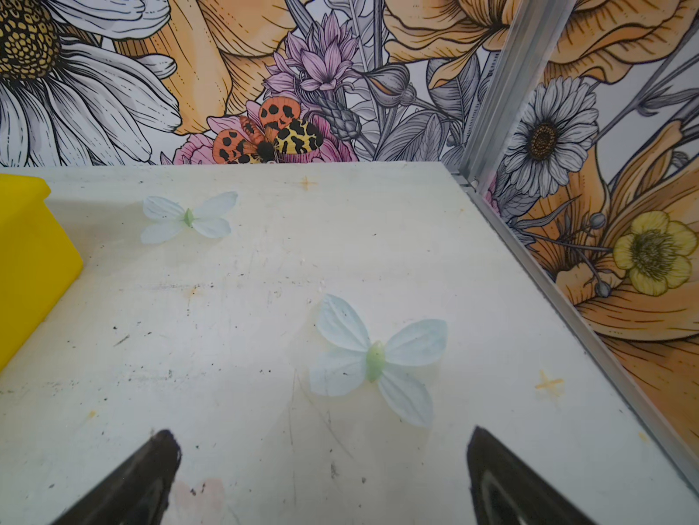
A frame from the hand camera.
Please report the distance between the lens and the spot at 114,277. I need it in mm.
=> 236 millimetres.
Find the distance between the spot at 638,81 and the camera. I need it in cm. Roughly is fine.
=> 28 centimetres.
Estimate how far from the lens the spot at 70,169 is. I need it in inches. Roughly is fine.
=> 13 inches.
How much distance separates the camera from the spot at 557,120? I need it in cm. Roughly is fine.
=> 35 centimetres.
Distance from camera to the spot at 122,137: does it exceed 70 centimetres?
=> No.
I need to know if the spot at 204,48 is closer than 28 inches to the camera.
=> Yes.
